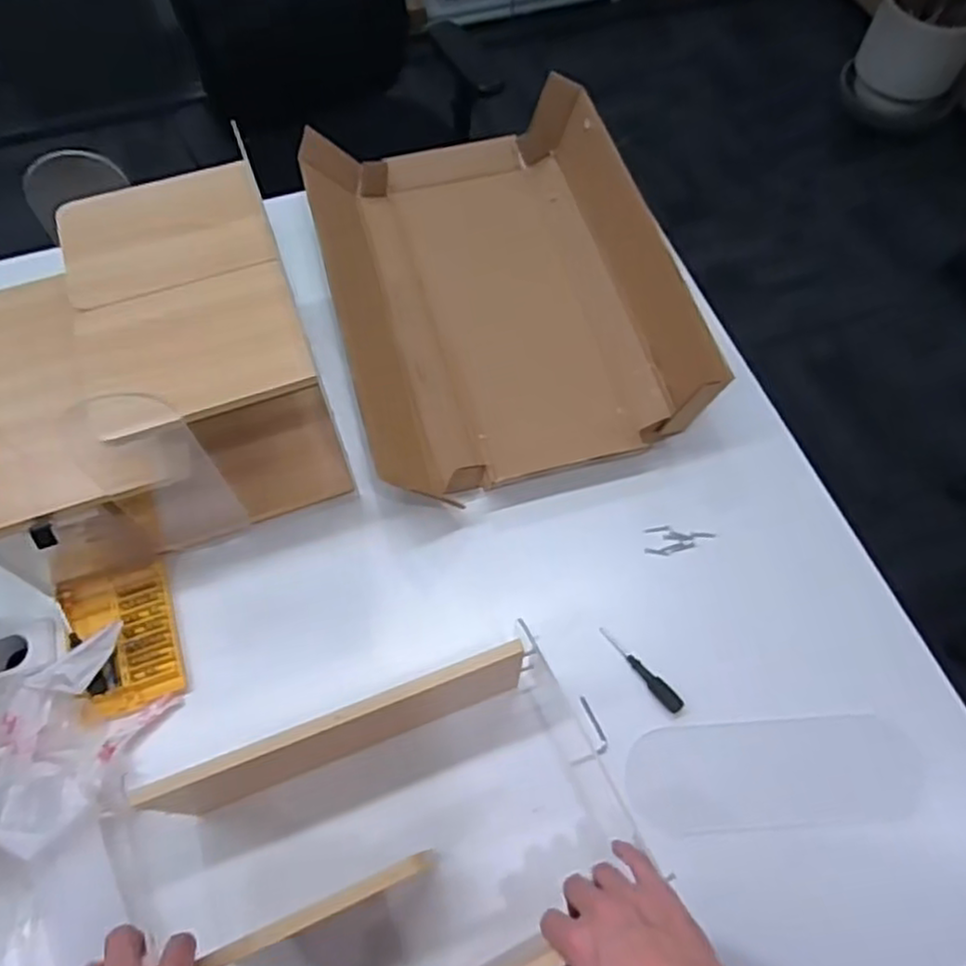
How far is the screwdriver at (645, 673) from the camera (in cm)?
76.2
